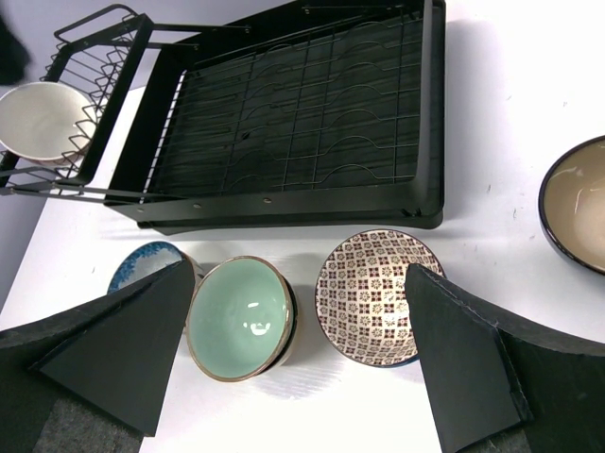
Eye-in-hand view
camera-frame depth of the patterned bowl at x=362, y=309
36.7 cm
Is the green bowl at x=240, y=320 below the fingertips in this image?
Yes
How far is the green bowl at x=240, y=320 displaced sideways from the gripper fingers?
Left by 7.0 cm
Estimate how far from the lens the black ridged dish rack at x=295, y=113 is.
51.0 cm
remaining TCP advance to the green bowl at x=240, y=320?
9.5 cm
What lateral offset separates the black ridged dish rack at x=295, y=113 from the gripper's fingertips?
Left by 1.8 cm
